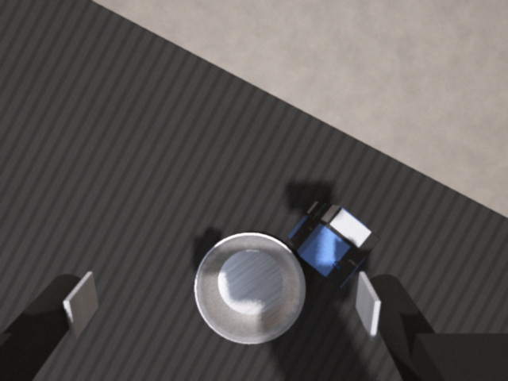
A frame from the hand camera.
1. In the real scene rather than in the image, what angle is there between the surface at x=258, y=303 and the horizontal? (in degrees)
0
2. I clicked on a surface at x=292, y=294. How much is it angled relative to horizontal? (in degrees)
39
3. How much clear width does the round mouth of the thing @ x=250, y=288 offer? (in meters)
0.102
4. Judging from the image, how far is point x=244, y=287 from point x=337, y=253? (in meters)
0.139
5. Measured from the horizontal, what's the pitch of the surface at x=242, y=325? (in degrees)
37
